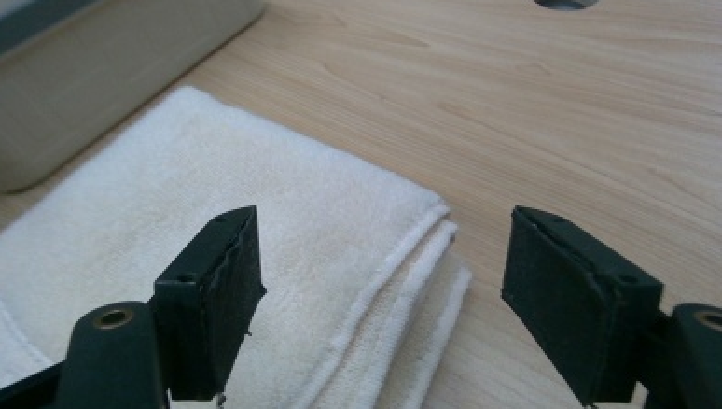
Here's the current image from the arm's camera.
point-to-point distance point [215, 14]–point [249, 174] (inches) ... 8
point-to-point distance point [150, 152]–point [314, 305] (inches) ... 4
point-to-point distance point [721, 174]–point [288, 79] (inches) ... 10
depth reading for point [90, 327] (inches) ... 2
